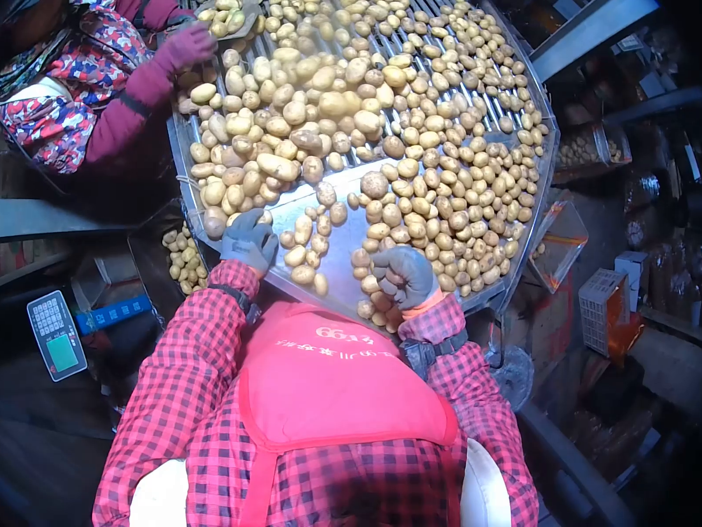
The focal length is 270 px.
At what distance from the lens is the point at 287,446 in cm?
17.3

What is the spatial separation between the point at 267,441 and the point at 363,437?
7.9cm

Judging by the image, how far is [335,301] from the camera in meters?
0.613

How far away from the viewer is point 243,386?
0.802 feet

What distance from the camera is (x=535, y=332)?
1357 millimetres

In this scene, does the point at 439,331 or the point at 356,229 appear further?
the point at 356,229

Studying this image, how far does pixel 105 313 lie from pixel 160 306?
9.30 inches

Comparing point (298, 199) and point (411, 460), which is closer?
point (411, 460)

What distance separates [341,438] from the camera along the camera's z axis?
18.0 cm

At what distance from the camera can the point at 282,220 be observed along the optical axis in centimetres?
57.8

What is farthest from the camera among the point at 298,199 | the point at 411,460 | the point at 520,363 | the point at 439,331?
the point at 520,363

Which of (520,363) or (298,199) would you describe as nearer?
(298,199)

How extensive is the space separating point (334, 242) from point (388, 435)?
17.98 inches

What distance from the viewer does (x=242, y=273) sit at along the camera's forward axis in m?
0.469

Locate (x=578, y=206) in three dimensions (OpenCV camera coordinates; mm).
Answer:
(1552, -371, 1311)

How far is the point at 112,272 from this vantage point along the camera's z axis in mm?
760

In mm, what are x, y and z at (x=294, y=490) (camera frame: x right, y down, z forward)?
(-35, 154, 132)

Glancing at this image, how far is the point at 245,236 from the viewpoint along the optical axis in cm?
49.0

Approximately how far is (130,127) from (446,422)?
0.712 metres

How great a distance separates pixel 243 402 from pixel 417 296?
10.88 inches

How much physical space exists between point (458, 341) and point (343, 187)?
38.3 centimetres

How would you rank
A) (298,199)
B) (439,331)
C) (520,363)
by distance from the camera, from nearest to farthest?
(439,331) → (298,199) → (520,363)

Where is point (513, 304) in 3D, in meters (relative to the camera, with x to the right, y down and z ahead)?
(0.952, 0.239, 1.361)
